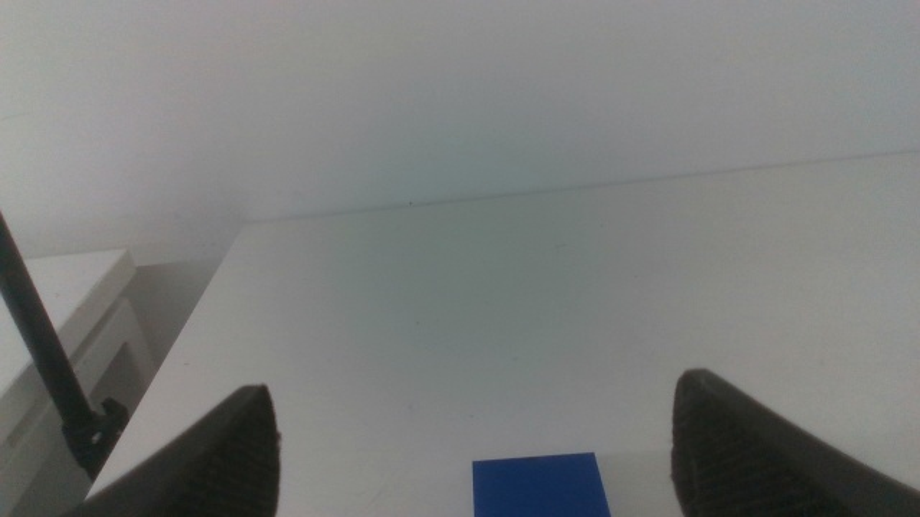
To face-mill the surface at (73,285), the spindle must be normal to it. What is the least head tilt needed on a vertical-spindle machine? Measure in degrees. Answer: 1°.
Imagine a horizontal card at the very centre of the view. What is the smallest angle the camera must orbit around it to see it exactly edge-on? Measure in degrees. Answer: 29°.
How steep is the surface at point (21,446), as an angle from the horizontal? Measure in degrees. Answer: 86°.
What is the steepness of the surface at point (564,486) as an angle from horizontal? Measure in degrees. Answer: 14°.
